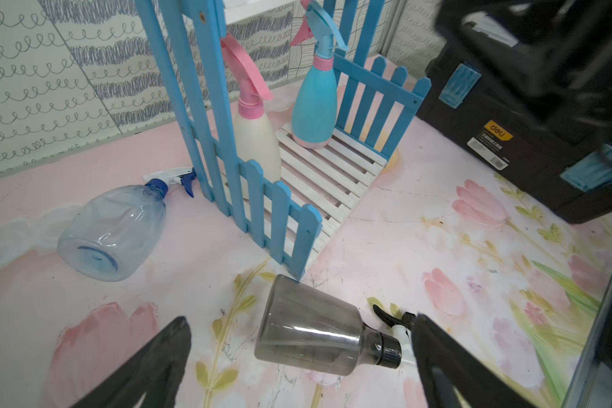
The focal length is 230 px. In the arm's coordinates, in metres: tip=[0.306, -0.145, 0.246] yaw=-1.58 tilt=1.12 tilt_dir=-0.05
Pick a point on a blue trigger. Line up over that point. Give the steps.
Blue trigger: at (186, 178)
Going straight down, the gripper lands at: (289, 360)
Error right in the picture ≈ -0.176 m
Error up in the picture ≈ 0.237 m
Picture right, in the arm's axes = (cos(yaw), sin(yaw)) = (cos(-1.58), sin(-1.58)) = (-0.009, -1.000)
Picture up, in the arm's axes = (-sin(yaw), cos(yaw)) = (1.000, -0.009)
Move = error right × picture right + error up × picture up = -0.176 × (-0.009, -1.000) + 0.237 × (1.000, -0.009) = (0.239, 0.174) m
New position = tip + move = (0.306, -0.145) + (0.239, 0.174) = (0.545, 0.029) m
Distance to move = √(0.239² + 0.174²) = 0.296 m
Lined up before moving (within 0.02 m)? 0.296 ≥ 0.02, so no
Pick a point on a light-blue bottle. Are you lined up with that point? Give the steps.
Light-blue bottle: at (315, 106)
Going straight down, the gripper lands at: (289, 360)
Error right in the picture ≈ 0.034 m
Error up in the picture ≈ 0.329 m
Picture right, in the arm's axes = (cos(yaw), sin(yaw)) = (cos(-1.58), sin(-1.58)) = (-0.009, -1.000)
Picture up, in the arm's axes = (-sin(yaw), cos(yaw)) = (1.000, -0.009)
Move = error right × picture right + error up × picture up = 0.034 × (-0.009, -1.000) + 0.329 × (1.000, -0.009) = (0.329, -0.037) m
New position = tip + move = (0.306, -0.145) + (0.329, -0.037) = (0.635, -0.182) m
Distance to move = √(0.329² + (-0.037)²) = 0.331 m
Lined up (within 0.02 m)? 0.331 ≥ 0.02, so no
